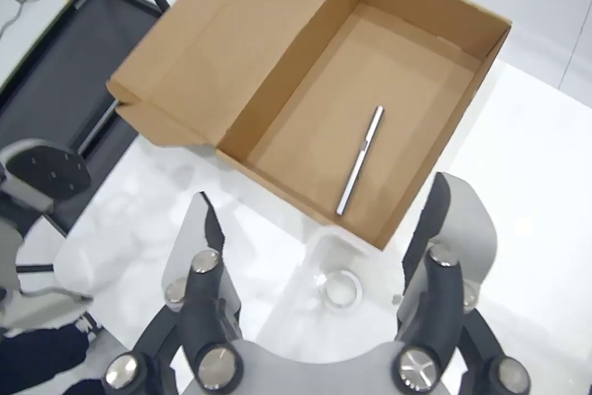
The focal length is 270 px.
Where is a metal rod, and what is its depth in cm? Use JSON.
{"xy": [361, 156], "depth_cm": 34.0}
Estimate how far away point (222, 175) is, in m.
0.36
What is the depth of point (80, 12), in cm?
66.7
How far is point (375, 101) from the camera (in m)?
0.37
